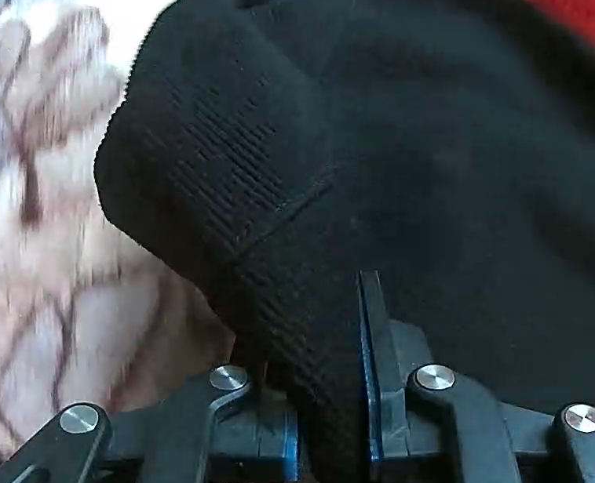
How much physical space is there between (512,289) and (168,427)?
0.444 feet

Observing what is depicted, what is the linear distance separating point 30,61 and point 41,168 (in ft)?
0.215

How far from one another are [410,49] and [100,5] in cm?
15.1

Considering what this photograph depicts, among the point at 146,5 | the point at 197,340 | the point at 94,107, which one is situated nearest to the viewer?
the point at 197,340

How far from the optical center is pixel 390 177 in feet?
0.557

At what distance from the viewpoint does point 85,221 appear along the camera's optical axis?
0.531ft

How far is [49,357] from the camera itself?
0.148 m

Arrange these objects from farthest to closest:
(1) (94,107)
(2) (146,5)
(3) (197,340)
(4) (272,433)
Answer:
(2) (146,5) > (1) (94,107) > (3) (197,340) > (4) (272,433)

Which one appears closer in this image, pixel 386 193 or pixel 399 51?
pixel 386 193

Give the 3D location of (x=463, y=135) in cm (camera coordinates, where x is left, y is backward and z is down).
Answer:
(-6.6, -18.1, -4.1)

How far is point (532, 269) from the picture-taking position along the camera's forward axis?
17.0 centimetres

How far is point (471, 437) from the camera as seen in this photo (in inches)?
2.69

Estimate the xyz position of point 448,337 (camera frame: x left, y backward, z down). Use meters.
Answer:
(-0.048, -0.149, 0.032)

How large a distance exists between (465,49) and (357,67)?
2.30 inches

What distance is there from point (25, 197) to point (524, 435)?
0.170 meters

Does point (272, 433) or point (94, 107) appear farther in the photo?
point (94, 107)

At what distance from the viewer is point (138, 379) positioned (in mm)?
151

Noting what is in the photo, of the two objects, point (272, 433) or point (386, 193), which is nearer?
point (272, 433)

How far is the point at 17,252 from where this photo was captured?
0.154 m

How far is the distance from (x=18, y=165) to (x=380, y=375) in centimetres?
15.5

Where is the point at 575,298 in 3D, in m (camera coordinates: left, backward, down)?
(-0.110, -0.170, 0.026)

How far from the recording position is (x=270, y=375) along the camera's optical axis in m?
0.091

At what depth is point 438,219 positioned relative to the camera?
0.167m
